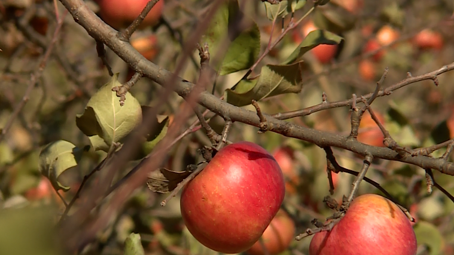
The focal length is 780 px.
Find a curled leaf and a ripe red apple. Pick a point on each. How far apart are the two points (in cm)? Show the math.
Curled leaf: pixel (58, 161), depth ≈ 50.6 cm
Ripe red apple: pixel (234, 197), depth ≈ 47.0 cm
Offset across the image ≈ 11.7 cm
Depth offset = 50.6 − 47.0 = 3.6 cm
Total distance = √(offset across the image² + depth offset²) = √(11.7² + 3.6²) = 12.2 cm
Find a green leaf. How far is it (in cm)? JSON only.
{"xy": [268, 84], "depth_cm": 49.2}
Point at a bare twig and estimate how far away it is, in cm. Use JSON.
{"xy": [453, 200], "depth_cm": 47.6}
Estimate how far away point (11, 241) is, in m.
0.25
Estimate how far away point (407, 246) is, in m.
0.48
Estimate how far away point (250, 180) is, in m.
0.47
